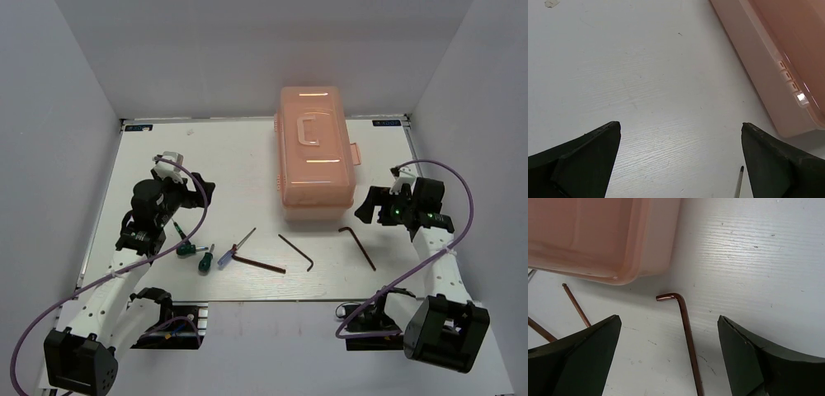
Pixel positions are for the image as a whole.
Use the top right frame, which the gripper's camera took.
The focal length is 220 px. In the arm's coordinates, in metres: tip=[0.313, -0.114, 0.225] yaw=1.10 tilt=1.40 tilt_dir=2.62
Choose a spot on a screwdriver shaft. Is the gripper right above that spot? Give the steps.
Screwdriver shaft: at (737, 197)
Where the gripper would land: (652, 179)
Error right in the image ≈ 0.137 m
Error up in the image ≈ -0.022 m
Image right, in the arm's axes = (cos(yaw), sin(yaw)) = (cos(1.10), sin(1.10)) = (0.454, 0.891)
Image up, in the arm's axes = (-sin(yaw), cos(yaw)) = (-0.891, 0.454)
Move = error right × image right + error up × image up = 0.137 × (0.454, 0.891) + (-0.022) × (-0.891, 0.454) = (0.082, 0.112) m
New position = tip + move = (0.313, -0.114) + (0.082, 0.112) = (0.395, -0.002) m
Distance to move = √(0.082² + 0.112²) = 0.139 m
Lined up (within 0.02 m)? 0.139 ≥ 0.02, so no
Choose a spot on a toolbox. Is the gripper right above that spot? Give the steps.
Toolbox: at (802, 51)
Where the gripper would land: (652, 179)
Error right in the image ≈ 0.185 m
Error up in the image ≈ 0.155 m
Image right, in the arm's axes = (cos(yaw), sin(yaw)) = (cos(1.10), sin(1.10)) = (0.454, 0.891)
Image up, in the arm's axes = (-sin(yaw), cos(yaw)) = (-0.891, 0.454)
Move = error right × image right + error up × image up = 0.185 × (0.454, 0.891) + 0.155 × (-0.891, 0.454) = (-0.054, 0.235) m
New position = tip + move = (0.313, -0.114) + (-0.054, 0.235) = (0.259, 0.121) m
Distance to move = √((-0.054)² + 0.235²) = 0.241 m
Lined up (within 0.02 m)? 0.241 ≥ 0.02, so no
